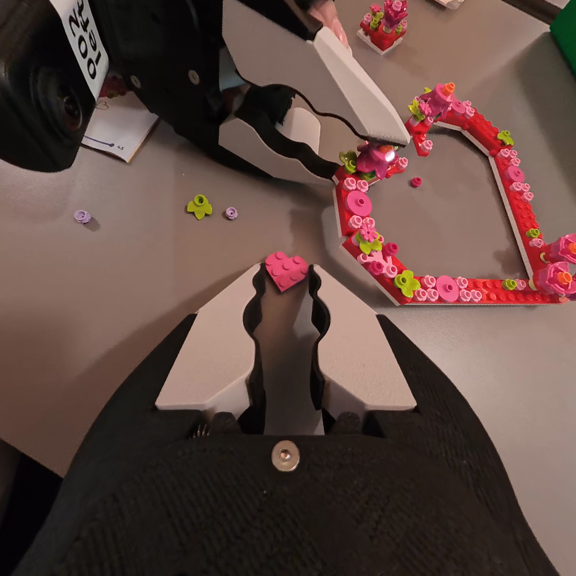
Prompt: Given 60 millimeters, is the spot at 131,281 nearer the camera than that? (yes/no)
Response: no

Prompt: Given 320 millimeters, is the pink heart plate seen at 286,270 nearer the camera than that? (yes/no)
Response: yes

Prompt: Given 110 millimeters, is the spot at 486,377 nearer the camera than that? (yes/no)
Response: no

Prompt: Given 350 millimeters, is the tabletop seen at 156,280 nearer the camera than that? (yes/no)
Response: yes

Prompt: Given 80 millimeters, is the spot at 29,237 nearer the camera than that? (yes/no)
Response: no

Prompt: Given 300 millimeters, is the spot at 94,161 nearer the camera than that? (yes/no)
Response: yes

